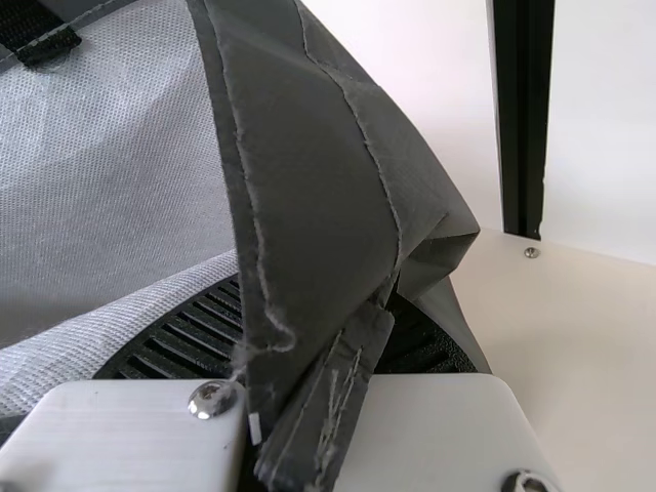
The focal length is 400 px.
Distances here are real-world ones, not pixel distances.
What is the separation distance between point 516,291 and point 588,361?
0.090 m

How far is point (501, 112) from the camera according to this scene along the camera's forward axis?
341 millimetres

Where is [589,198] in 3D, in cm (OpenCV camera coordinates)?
(23.4, -4.2, 35.8)

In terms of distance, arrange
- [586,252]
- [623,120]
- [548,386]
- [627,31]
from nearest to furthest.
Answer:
[627,31] < [623,120] < [548,386] < [586,252]

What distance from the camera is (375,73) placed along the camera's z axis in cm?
38.4

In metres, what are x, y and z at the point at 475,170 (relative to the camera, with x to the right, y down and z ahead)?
(0.150, -0.076, 0.410)

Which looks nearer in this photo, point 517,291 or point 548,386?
point 548,386

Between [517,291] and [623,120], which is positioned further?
[517,291]

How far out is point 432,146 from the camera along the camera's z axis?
1.371ft

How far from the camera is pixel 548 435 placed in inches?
12.89

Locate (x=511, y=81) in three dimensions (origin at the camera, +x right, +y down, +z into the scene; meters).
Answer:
(0.144, -0.129, 0.314)

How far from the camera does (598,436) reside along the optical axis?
31.5 centimetres

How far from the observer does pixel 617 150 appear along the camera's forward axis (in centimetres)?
30.9

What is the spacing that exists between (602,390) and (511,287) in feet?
0.392

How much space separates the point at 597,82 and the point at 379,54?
17.5 centimetres

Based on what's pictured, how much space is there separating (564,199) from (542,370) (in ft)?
0.521

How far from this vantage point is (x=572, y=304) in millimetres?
383

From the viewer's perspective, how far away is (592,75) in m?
0.278

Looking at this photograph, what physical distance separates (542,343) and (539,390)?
44 millimetres

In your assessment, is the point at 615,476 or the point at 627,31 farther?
the point at 615,476

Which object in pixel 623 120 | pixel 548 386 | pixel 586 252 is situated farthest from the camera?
pixel 586 252

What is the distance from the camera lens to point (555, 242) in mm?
426

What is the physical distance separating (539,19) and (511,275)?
0.804 ft
